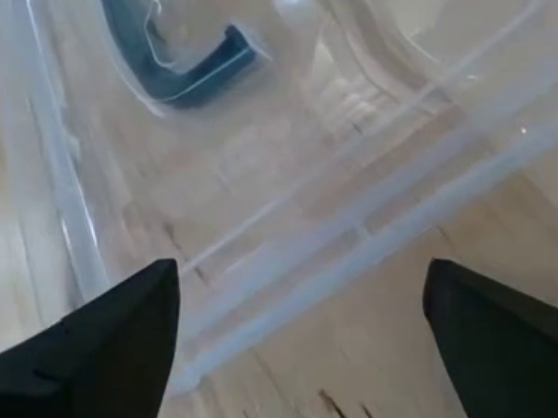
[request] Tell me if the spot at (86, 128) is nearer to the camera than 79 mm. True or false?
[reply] False
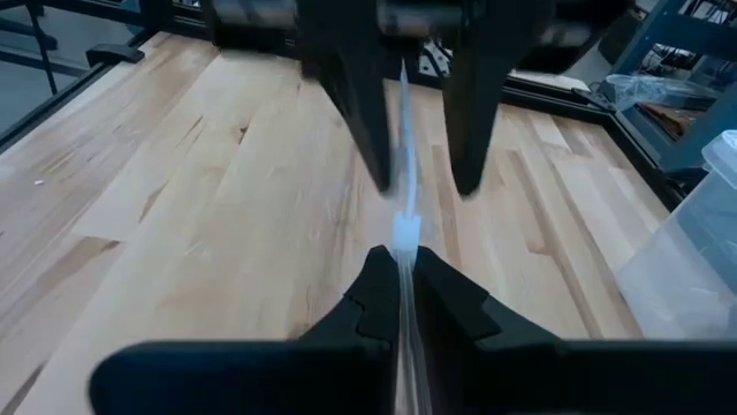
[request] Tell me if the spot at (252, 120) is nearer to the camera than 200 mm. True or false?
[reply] False
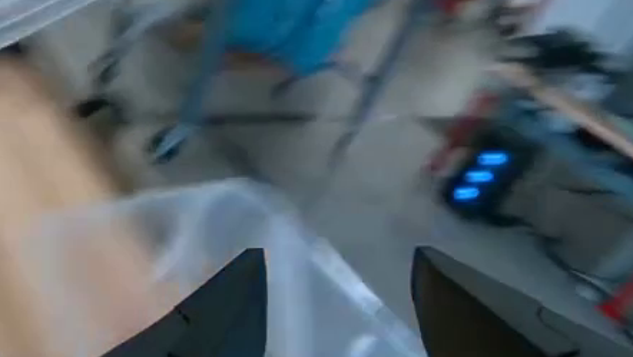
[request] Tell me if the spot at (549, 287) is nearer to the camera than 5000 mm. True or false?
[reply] True
